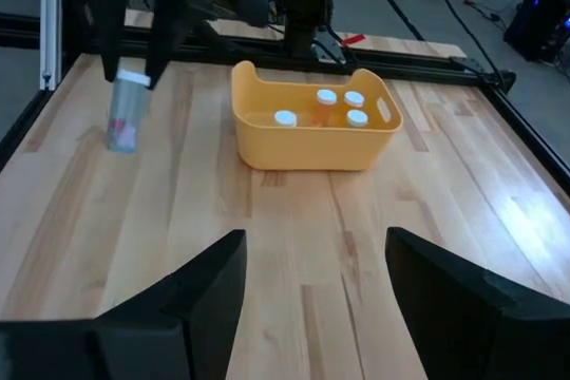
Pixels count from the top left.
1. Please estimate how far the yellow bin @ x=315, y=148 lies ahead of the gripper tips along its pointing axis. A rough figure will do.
Around 29 cm.
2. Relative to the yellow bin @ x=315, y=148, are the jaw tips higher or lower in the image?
Lower.
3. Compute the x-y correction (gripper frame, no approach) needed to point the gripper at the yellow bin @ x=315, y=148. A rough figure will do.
Right 1 cm and down 4 cm.
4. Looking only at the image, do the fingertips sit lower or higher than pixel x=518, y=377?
Higher.
